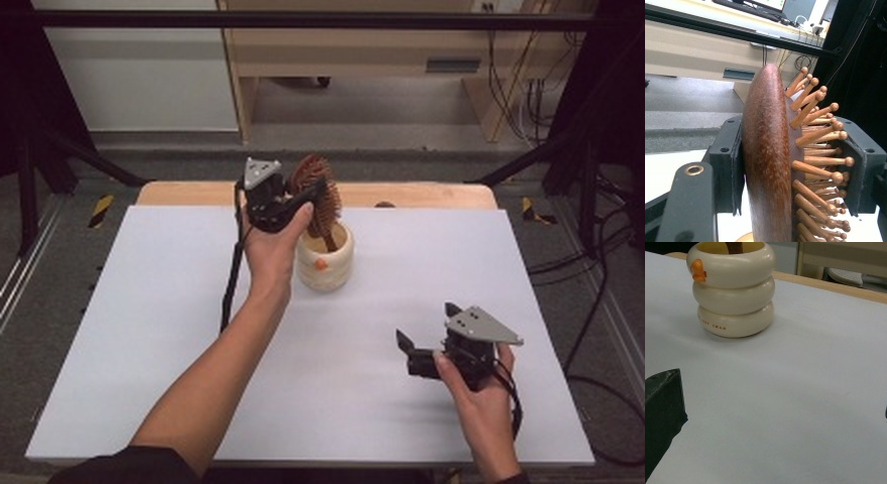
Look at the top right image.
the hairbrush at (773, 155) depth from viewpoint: 0.07 meters
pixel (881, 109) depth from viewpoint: 1.27 meters
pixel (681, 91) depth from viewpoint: 1.76 meters
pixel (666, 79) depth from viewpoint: 1.85 meters
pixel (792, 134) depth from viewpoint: 0.10 meters
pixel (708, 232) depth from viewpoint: 0.05 meters
